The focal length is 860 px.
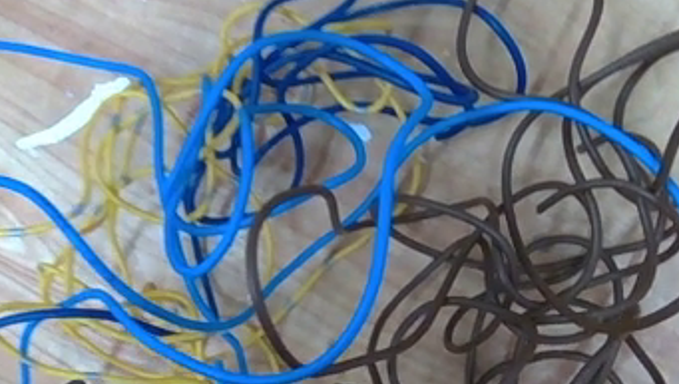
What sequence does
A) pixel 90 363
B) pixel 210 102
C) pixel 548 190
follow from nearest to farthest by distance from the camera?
pixel 210 102, pixel 548 190, pixel 90 363

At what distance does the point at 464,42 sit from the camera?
197 mm

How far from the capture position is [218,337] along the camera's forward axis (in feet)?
0.673

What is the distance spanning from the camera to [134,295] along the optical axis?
0.634 ft

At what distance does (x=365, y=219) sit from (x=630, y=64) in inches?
2.49

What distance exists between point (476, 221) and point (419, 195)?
1.5 centimetres

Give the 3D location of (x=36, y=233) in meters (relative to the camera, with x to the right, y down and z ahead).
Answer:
(-0.078, 0.011, 0.214)

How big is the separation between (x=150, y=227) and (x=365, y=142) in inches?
2.29

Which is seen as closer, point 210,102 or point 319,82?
point 210,102

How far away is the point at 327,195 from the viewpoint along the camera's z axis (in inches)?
7.72

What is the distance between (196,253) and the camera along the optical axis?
20.1 centimetres

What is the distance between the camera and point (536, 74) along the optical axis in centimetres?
19.5

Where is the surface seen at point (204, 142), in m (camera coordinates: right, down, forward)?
(-0.026, -0.009, 0.166)

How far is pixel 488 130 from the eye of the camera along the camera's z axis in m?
0.195

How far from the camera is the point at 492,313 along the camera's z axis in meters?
0.191

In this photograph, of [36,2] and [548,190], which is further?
[36,2]

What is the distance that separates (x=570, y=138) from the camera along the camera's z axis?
0.190 metres

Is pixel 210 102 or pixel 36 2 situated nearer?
pixel 210 102

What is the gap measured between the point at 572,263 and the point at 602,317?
1.4 centimetres

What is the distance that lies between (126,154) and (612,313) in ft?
0.386

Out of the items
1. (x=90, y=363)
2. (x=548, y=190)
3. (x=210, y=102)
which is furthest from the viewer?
(x=90, y=363)

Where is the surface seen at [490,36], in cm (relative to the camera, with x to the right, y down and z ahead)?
(3.2, -3.3, 19.6)
